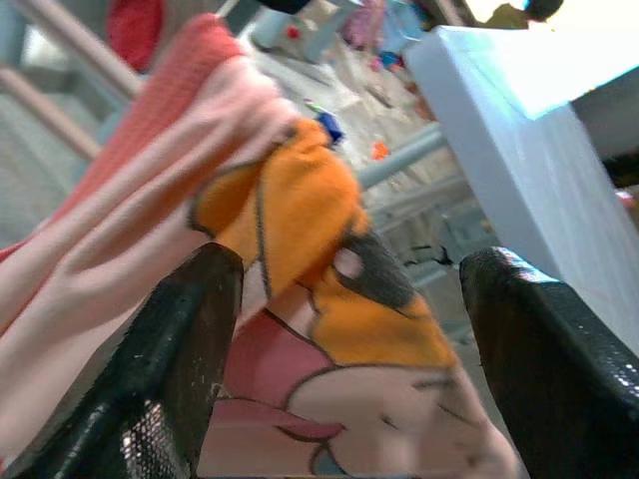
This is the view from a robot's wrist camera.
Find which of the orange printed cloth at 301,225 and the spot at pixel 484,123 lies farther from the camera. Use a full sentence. Given the orange printed cloth at 301,225 and the spot at pixel 484,123, the farther one from the lens is the spot at pixel 484,123.
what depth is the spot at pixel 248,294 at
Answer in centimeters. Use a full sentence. The distance between the lens and the spot at pixel 248,294 is 10 centimeters.
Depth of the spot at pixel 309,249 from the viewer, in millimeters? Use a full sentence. The z-distance from the camera to the spot at pixel 309,249 is 107 millimeters.
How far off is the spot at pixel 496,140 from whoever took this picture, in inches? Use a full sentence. Measured from the camera, the spot at pixel 496,140 is 16 inches away.
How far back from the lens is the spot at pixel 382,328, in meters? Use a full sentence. The estimated depth of the spot at pixel 382,328 from the camera is 0.11 meters.
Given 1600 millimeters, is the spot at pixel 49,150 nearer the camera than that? Yes
